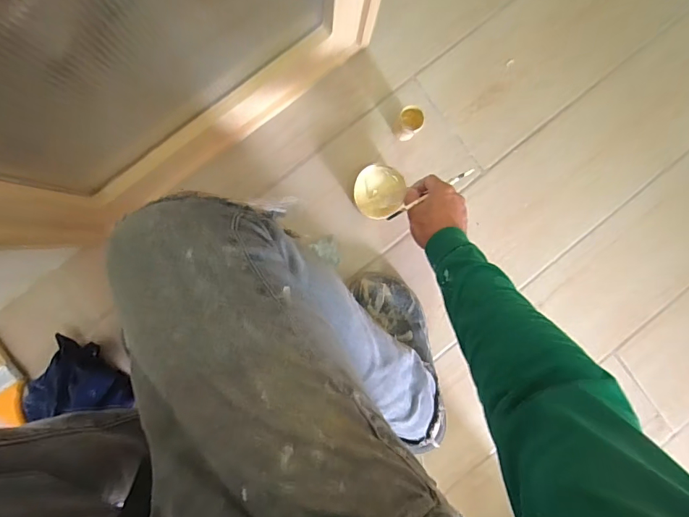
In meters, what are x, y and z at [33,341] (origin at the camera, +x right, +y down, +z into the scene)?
(-0.470, 0.125, 0.653)

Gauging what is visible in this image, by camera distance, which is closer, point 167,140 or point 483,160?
point 167,140

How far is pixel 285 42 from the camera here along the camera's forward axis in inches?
22.63

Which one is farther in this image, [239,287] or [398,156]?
[398,156]

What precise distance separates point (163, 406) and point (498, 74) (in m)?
0.682

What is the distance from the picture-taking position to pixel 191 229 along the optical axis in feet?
1.137

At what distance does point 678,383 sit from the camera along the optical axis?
0.726m

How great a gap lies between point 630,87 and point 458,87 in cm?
30.1

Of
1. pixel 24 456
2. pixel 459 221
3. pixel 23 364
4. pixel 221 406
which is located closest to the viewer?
pixel 221 406

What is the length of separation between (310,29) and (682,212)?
69.8cm

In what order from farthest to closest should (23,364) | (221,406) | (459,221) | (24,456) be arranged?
(23,364) > (459,221) > (24,456) > (221,406)

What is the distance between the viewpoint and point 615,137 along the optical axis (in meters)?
0.706

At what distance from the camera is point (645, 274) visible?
2.382ft

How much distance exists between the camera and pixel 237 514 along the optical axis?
334 millimetres

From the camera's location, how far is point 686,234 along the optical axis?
2.387 feet

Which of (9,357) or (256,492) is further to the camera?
(9,357)

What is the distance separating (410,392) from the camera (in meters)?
0.540

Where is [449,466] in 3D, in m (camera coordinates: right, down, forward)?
(0.192, 0.378, 0.759)

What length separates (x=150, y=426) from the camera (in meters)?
0.352

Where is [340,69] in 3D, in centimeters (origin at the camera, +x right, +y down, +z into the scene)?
(-0.6, -29.8, 66.6)

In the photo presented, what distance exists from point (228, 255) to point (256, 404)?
120 millimetres

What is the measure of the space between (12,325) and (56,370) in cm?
10.9

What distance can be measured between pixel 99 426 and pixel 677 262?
91.0 centimetres
